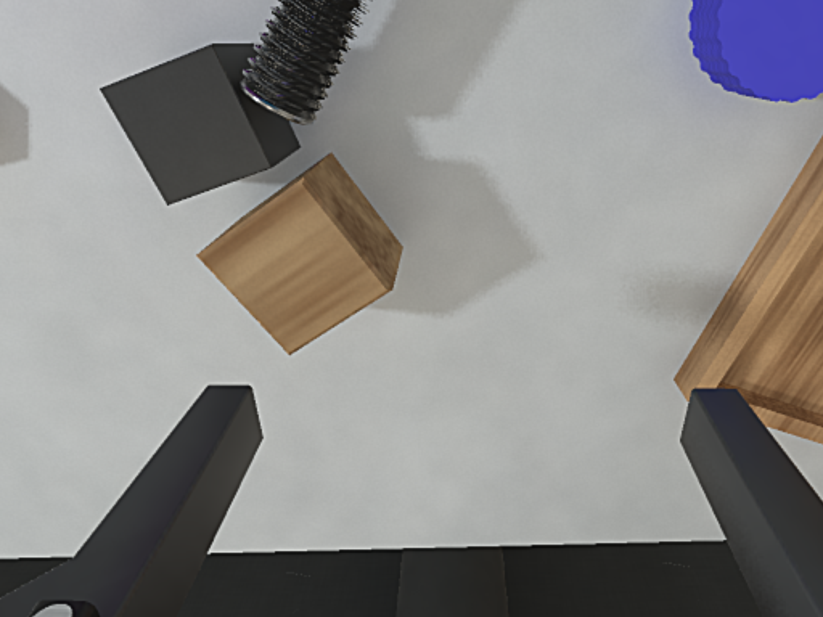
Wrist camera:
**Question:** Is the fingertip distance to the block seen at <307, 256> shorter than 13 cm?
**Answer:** Yes.

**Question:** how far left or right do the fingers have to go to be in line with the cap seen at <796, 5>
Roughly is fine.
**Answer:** Right 8 cm.

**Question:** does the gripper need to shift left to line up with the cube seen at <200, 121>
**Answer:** Yes.

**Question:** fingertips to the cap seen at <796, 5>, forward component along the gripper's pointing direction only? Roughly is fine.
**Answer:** ~7 cm.

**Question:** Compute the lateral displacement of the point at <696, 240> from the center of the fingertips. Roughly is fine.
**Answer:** Right 7 cm.

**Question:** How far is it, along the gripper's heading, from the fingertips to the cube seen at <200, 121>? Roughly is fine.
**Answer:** ~5 cm.

